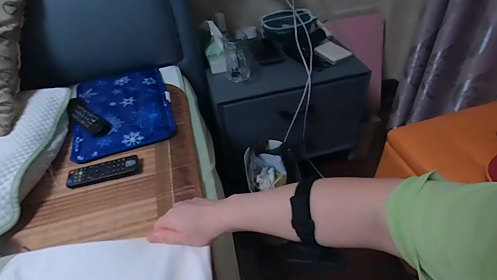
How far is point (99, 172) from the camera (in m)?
0.671
